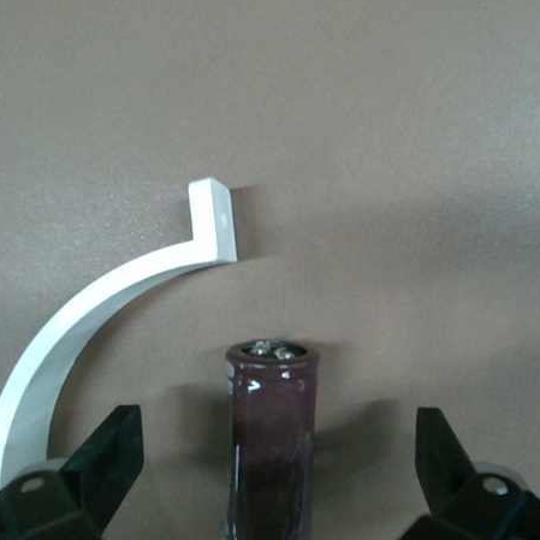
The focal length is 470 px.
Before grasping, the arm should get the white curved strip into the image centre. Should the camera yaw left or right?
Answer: Left.
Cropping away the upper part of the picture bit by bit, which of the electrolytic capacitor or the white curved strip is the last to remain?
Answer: The electrolytic capacitor.
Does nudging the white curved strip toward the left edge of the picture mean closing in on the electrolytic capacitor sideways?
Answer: No.
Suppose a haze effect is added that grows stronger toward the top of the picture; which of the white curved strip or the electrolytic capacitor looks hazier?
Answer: The white curved strip.
